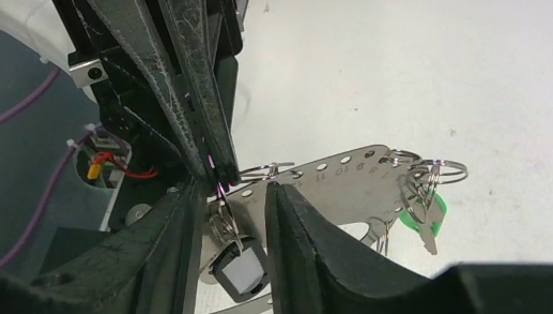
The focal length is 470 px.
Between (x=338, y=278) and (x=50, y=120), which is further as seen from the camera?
(x=50, y=120)

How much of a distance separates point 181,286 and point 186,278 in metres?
0.013

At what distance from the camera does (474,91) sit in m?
0.501

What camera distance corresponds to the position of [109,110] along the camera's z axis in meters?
0.386

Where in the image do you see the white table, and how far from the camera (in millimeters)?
(541,73), 506 millimeters

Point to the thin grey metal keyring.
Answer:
[338, 172]

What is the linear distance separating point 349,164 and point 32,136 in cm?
46.6

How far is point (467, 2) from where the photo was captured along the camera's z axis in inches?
22.85

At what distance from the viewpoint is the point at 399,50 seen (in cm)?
54.4

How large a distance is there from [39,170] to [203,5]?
42.6 cm

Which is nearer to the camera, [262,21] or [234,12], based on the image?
[234,12]

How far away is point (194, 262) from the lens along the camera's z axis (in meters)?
0.142

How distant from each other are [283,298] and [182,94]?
2.74 inches

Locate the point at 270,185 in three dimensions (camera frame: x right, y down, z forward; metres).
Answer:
(-0.002, 0.009, 0.154)

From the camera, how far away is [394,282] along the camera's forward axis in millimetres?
75

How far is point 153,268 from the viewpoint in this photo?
0.272 ft

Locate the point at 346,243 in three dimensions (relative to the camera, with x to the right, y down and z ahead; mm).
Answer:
(14, 18, 97)

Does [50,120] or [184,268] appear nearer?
[184,268]

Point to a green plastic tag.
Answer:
(440, 204)

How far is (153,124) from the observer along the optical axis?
0.182m
